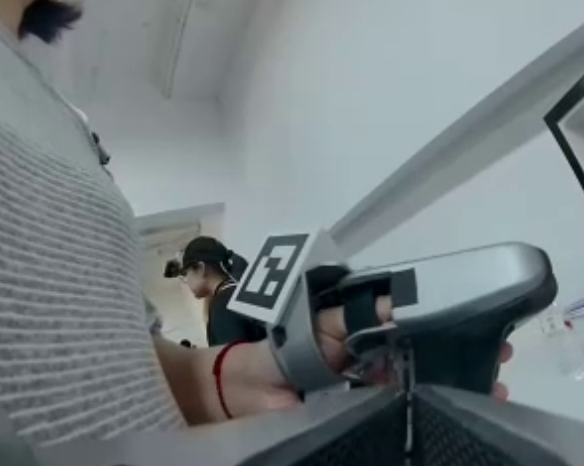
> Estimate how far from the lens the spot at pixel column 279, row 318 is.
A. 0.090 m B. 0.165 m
B
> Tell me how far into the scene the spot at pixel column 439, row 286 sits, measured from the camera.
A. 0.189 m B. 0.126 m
B
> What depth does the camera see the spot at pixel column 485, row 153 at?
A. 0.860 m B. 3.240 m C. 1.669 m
A
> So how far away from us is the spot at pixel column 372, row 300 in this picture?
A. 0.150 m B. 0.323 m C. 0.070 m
A
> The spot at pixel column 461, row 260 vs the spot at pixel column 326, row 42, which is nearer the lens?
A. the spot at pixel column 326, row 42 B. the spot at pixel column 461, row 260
B
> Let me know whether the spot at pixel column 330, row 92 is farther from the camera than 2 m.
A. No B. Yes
A
